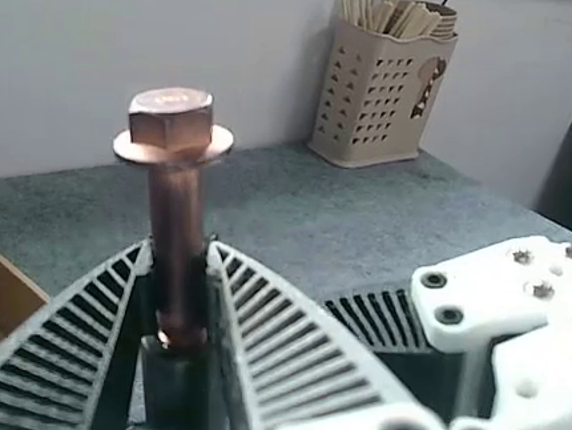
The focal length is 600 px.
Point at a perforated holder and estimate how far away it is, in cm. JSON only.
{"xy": [383, 80], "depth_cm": 68.9}
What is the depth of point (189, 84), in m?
0.615
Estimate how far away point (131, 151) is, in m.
0.112
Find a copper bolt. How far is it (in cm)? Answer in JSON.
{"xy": [170, 137], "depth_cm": 11.0}
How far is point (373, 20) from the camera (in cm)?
70.1
